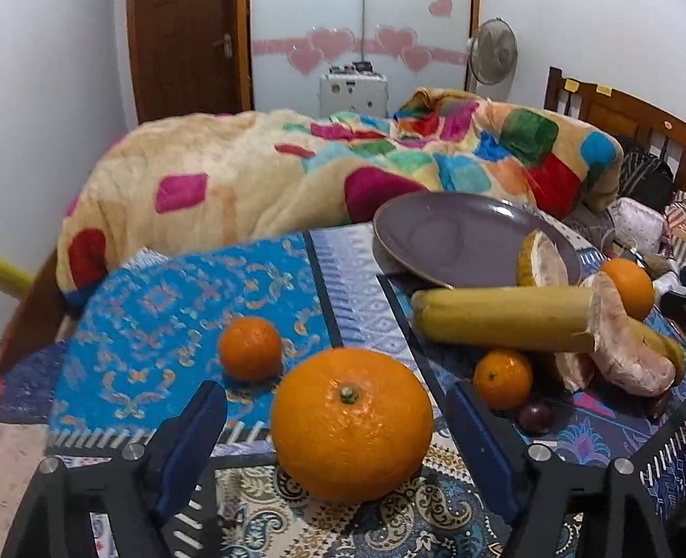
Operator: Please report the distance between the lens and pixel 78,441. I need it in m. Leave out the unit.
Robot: 0.13
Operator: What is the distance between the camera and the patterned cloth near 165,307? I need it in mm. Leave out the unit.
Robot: 229
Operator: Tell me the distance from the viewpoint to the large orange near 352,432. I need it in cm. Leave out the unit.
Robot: 10
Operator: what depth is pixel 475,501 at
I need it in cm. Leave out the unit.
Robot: 12
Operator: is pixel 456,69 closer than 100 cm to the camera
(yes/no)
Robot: No.
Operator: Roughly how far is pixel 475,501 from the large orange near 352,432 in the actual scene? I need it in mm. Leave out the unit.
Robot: 78
